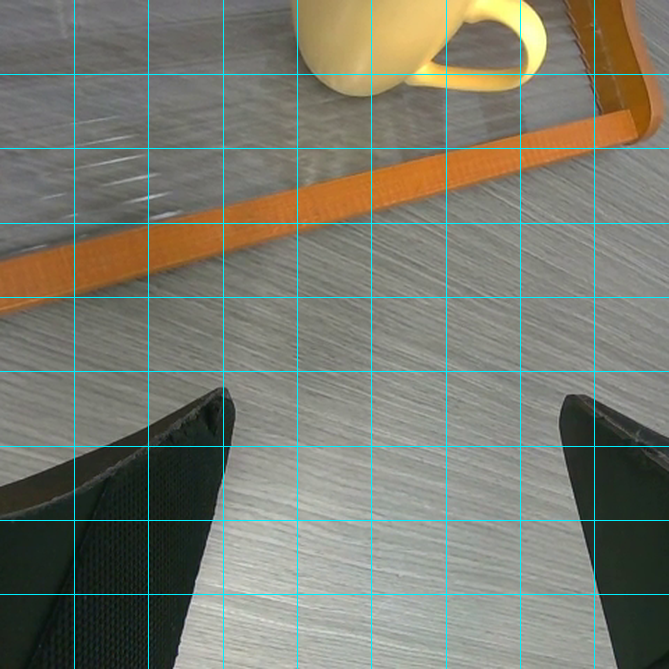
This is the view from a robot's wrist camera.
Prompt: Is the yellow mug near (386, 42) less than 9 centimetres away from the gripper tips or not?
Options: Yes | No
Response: No

